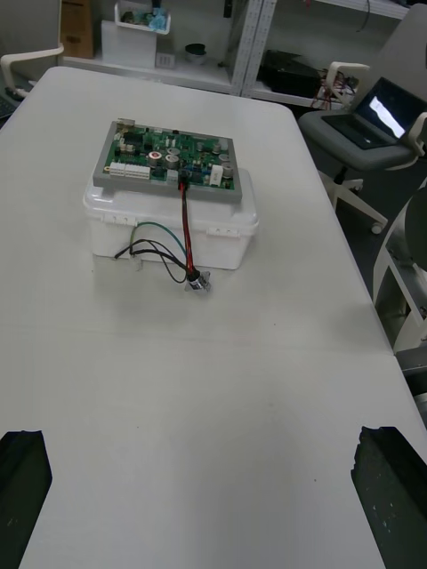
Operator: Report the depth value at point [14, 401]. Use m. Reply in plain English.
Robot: 0.388 m or so.
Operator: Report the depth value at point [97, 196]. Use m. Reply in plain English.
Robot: 0.471 m or so.
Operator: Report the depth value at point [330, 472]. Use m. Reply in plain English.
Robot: 0.398 m or so.
